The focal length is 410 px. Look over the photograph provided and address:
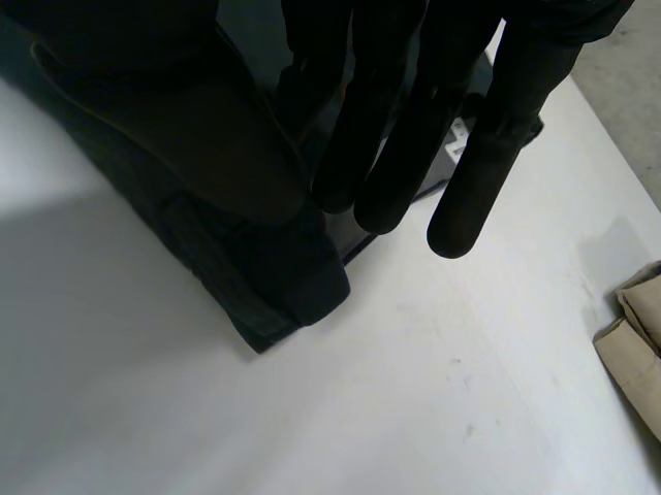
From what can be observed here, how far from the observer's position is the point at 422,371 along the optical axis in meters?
0.202

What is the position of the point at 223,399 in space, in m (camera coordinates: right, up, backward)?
(-0.037, -0.056, -0.145)

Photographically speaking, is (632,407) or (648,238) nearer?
(632,407)

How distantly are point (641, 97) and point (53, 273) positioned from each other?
72.7 cm

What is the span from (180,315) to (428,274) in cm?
14.0

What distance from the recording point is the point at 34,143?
0.473 feet

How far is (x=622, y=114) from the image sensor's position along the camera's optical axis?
594 mm

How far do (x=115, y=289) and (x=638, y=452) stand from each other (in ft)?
1.161

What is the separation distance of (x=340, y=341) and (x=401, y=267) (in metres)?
0.062

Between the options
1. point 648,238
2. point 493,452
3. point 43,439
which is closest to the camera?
point 43,439

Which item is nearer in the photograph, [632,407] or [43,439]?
[43,439]

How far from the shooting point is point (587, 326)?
316 mm

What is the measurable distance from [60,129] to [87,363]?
3.43 inches

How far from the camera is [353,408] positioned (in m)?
0.173

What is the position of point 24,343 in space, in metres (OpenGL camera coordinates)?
(-0.090, -0.030, -0.120)

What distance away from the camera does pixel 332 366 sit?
17.5 cm

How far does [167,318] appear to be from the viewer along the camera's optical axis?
147 millimetres

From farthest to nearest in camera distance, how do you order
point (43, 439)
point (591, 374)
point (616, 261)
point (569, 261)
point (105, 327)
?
point (616, 261) > point (569, 261) > point (591, 374) > point (105, 327) > point (43, 439)

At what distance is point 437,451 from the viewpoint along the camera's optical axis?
0.188 metres

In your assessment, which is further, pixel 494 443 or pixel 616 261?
pixel 616 261

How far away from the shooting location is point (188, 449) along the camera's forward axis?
0.133 meters

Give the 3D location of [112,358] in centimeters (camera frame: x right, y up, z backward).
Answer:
(-7.0, -3.7, -13.1)

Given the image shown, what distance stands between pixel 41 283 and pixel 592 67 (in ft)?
2.384
